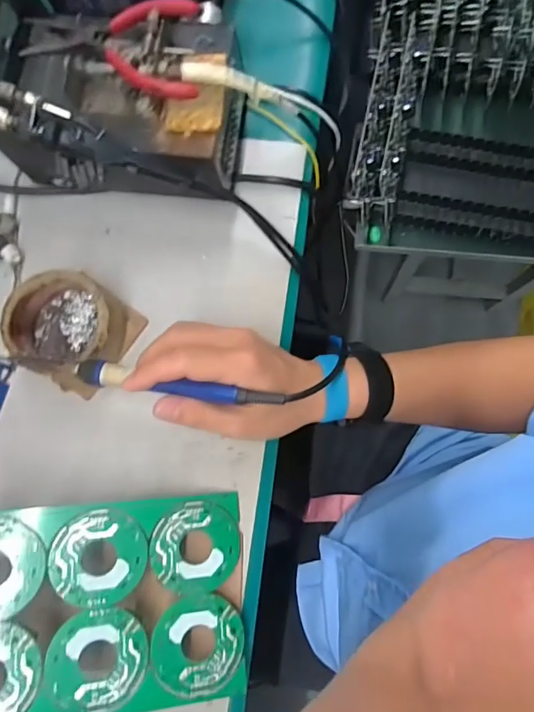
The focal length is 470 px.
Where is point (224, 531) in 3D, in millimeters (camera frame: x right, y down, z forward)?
(-34, 141, 376)

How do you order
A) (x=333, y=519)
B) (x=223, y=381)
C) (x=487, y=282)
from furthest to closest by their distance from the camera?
(x=487, y=282) > (x=333, y=519) > (x=223, y=381)

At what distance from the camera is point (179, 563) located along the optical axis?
0.366m

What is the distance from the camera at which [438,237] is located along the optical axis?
2.211ft

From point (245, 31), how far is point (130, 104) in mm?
153

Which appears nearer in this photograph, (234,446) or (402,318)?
(234,446)

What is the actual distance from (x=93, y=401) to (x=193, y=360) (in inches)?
5.75

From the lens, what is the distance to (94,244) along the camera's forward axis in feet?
1.382

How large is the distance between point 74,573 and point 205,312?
0.746 feet

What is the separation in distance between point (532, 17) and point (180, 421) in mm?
672

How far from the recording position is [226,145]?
0.381m

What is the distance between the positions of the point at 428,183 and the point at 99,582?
641 mm

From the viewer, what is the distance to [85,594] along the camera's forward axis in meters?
0.345

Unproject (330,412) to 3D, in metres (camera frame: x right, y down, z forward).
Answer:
(0.049, 0.044, 0.360)

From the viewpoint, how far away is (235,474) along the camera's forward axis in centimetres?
39.2

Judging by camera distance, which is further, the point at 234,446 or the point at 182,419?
the point at 234,446

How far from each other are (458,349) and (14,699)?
1.384 feet

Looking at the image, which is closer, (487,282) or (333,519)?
(333,519)

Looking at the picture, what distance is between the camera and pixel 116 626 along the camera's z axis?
34.6 centimetres

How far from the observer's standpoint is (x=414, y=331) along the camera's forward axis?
3.432 ft

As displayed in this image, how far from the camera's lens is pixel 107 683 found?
336mm

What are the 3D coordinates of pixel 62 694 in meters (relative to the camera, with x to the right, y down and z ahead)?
(-0.142, 0.236, 0.328)

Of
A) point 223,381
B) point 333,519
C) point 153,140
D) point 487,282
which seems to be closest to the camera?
point 223,381
